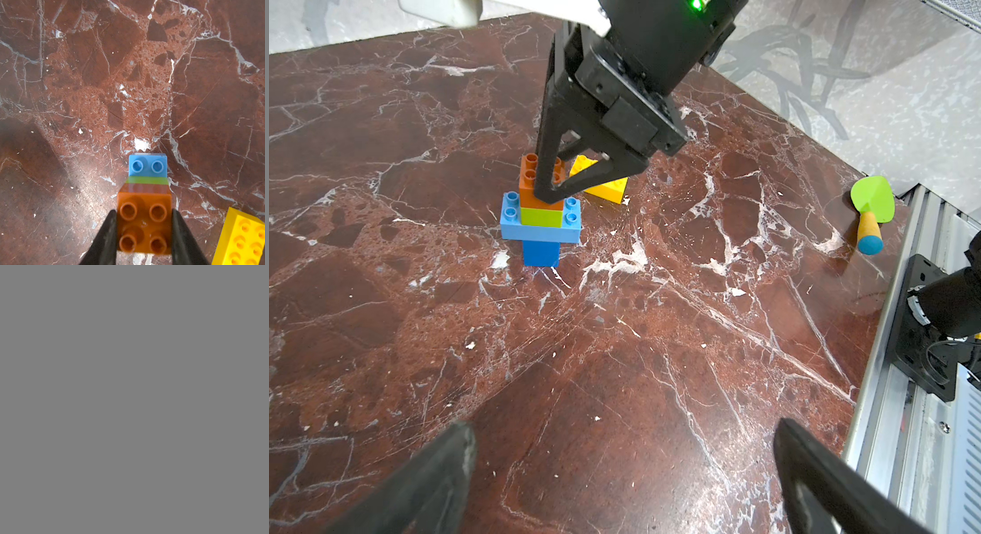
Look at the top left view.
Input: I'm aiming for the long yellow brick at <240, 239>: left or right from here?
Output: right
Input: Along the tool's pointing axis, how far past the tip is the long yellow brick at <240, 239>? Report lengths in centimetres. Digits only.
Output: 2.8
